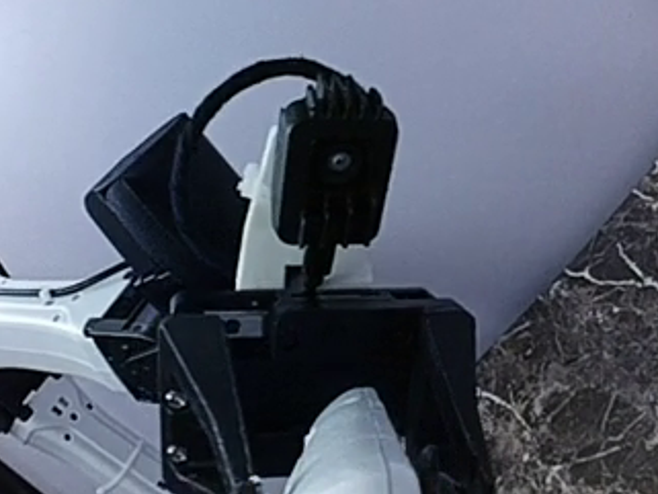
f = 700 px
Q: How far apart are point x=511, y=72 and point x=37, y=197 in real space, point to point? No need to be exact. Reply in plain English.
A: Point x=511, y=72 and point x=37, y=197 are 53 cm apart.
Q: What's the 3D distance point x=527, y=146 to point x=335, y=456? No need to be exact. Reply in plain English.
A: The 3D distance between point x=527, y=146 and point x=335, y=456 comes to 72 cm.
Q: Is it the case that point x=335, y=456 is closer to the camera than point x=425, y=37? Answer yes or no.
A: yes
